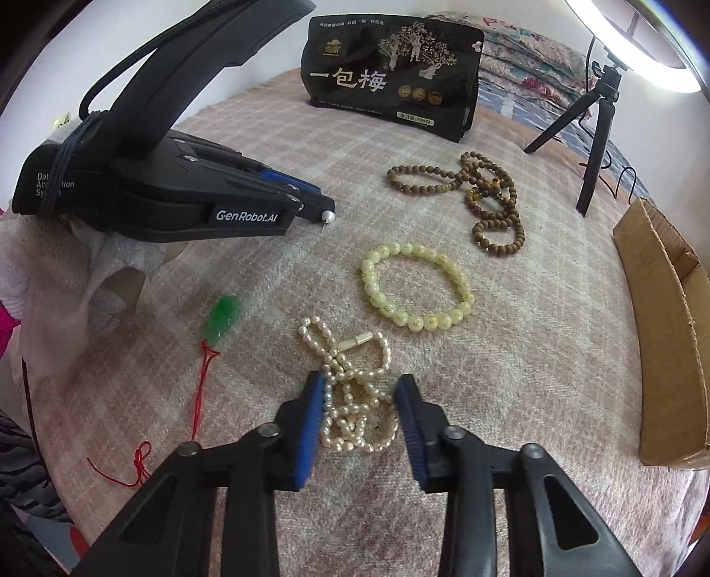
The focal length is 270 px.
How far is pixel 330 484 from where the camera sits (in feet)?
0.318

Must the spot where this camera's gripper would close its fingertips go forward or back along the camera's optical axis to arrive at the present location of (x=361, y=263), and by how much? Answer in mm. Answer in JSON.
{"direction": "forward", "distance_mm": 26}

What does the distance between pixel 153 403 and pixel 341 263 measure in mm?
134

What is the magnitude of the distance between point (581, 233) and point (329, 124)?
29.6 centimetres

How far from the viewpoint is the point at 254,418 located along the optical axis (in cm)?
11.1

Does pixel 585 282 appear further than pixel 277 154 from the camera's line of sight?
No

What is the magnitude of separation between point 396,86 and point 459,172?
0.504 feet

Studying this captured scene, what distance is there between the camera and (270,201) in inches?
3.73

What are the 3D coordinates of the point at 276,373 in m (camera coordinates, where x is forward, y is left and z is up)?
(0.122, 0.038, -0.030)

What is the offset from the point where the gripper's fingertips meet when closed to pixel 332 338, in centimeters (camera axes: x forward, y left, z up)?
(0.2, 1.3, 2.2)

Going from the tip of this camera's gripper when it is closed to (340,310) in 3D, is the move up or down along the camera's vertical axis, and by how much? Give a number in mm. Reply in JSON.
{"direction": "up", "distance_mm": 36}

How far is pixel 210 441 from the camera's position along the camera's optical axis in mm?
103

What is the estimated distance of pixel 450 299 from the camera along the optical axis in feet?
0.476

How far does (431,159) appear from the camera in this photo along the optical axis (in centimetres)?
22.8

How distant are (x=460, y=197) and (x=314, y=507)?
22.6cm

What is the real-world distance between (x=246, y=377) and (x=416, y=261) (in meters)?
0.113

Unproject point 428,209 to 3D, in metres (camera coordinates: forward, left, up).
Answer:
(0.184, -0.051, 0.072)

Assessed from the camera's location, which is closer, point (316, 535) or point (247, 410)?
point (316, 535)

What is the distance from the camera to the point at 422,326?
0.131 m

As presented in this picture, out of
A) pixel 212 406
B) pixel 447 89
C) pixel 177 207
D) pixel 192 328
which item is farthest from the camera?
pixel 447 89

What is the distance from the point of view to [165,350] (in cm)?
12.5

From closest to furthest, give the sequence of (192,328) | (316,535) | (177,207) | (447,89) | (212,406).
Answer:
1. (177,207)
2. (316,535)
3. (212,406)
4. (192,328)
5. (447,89)

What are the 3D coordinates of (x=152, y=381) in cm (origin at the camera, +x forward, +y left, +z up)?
(11.5, 11.2, -4.0)

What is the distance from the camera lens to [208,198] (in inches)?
2.75

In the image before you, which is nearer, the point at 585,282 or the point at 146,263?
the point at 146,263

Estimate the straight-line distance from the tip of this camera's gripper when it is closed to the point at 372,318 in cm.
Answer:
3.4

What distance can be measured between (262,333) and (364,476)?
8.4 cm
